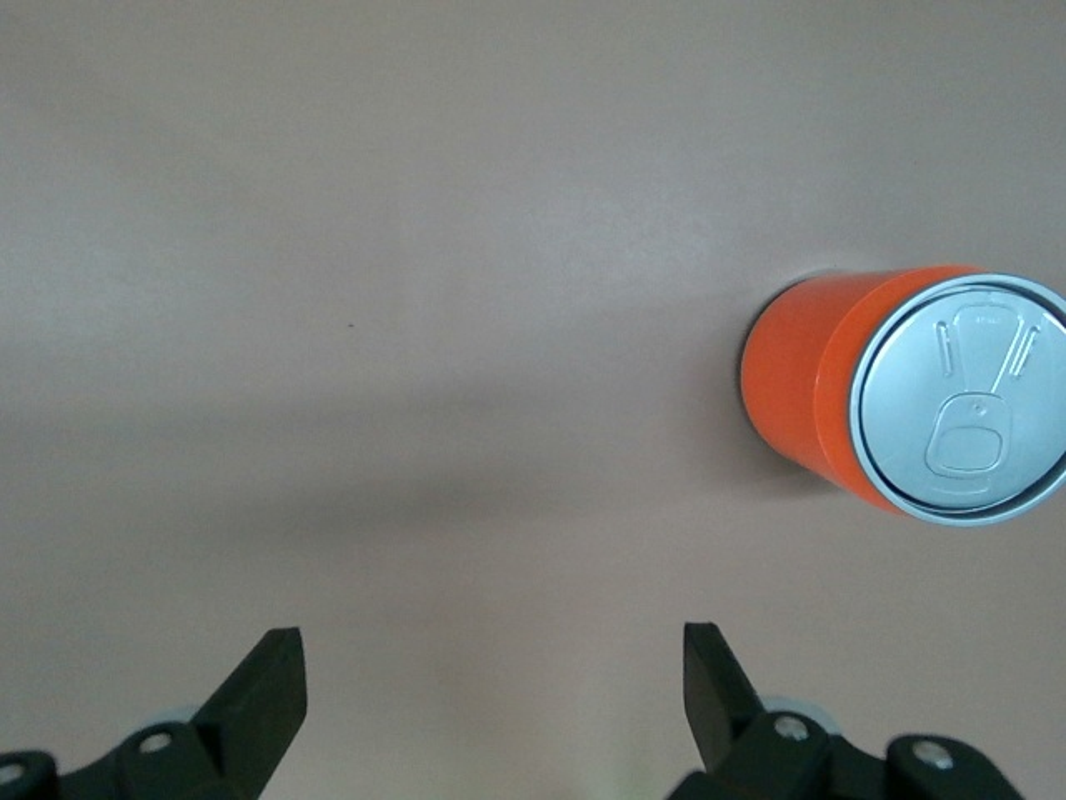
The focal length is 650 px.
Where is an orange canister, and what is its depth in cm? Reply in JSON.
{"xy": [911, 384], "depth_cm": 41.2}
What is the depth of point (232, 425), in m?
0.62
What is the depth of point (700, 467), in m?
0.63
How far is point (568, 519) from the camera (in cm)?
63.8
